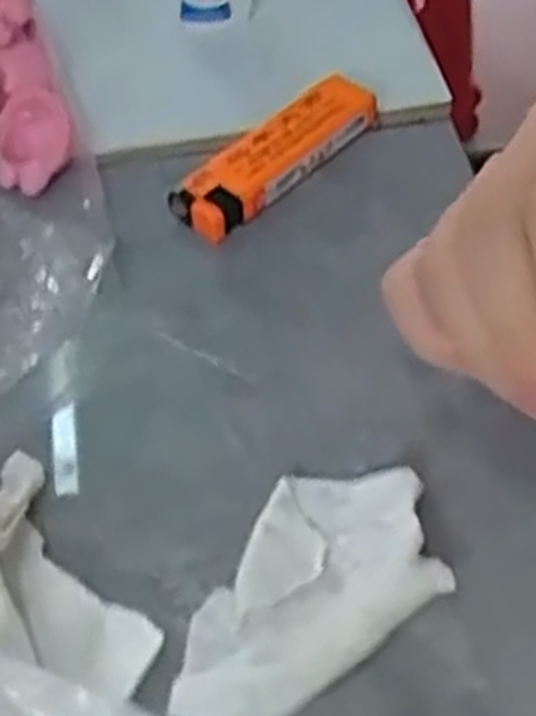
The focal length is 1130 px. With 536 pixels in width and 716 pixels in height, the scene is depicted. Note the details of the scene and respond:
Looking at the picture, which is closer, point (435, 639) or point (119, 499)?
point (435, 639)

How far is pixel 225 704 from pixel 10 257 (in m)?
0.163

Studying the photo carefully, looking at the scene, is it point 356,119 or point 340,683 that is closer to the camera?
point 340,683

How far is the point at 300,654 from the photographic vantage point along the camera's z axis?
26.9 centimetres

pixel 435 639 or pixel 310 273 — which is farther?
pixel 310 273

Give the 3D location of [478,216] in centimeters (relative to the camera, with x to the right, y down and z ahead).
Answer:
(4.5, -3.0, 24.1)

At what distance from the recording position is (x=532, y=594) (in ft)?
0.929

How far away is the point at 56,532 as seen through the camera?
0.297 meters

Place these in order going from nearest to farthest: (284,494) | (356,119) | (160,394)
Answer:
1. (284,494)
2. (160,394)
3. (356,119)

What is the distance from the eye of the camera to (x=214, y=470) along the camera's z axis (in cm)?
31.2

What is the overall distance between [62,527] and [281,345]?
0.082 metres

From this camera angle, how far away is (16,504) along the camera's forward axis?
0.946 ft

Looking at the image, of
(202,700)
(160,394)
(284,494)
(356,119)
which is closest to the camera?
(202,700)

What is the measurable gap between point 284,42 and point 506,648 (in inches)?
13.94

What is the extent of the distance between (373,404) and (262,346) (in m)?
0.037

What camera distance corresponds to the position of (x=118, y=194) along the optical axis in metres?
0.378

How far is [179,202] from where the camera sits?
1.185 ft

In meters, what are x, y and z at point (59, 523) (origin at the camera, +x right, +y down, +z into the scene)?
(-0.054, 0.043, 0.299)

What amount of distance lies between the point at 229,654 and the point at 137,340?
0.105m

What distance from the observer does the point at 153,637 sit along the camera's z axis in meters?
0.261

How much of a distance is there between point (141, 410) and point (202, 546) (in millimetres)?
49

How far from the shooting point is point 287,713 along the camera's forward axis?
263 millimetres

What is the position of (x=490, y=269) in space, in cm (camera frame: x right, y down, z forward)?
(4.7, -1.9, 23.9)
